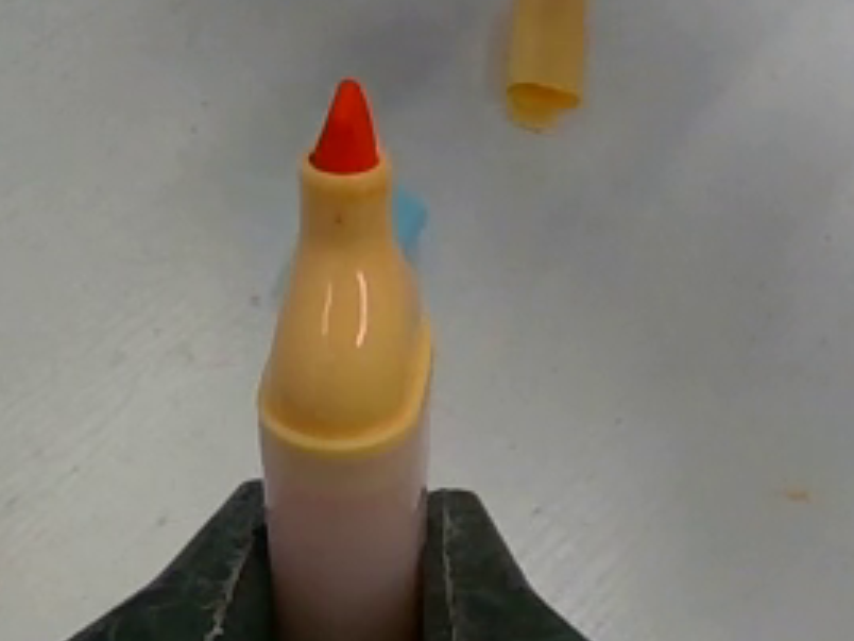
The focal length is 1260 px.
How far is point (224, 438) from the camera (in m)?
0.326
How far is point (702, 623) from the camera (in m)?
0.356
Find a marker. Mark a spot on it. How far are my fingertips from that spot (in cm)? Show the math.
Where the fingertips would meet: pixel (361, 516), depth ≈ 14.9 cm
Marker: pixel (348, 365), depth ≈ 10.2 cm
Forward = object depth - fingertip depth = 10.2 - 14.9 = -4.7 cm
Right of the fingertips ≈ 0.1 cm
Down from the fingertips ≈ -1.8 cm
Straight-line distance = √(forward² + right² + down²) = √((-4.7)² + 0.1² + (-1.8)²) = 5.0 cm
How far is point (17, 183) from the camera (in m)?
0.327
